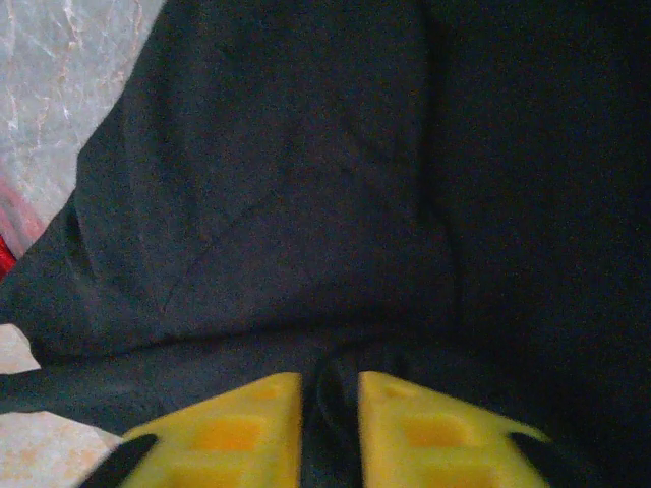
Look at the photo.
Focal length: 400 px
Q: distance from camera to point x=164, y=265?
A: about 0.155 metres
Q: Estimate depth: point x=226, y=197.
A: about 0.126 metres
Q: Say the depth of point x=16, y=222.
A: about 0.323 metres
Q: Verify: point x=566, y=29 has smaller depth from the camera than point x=473, y=230.
A: yes
Q: How far from point x=226, y=197 is point x=292, y=326?
A: about 0.050 metres
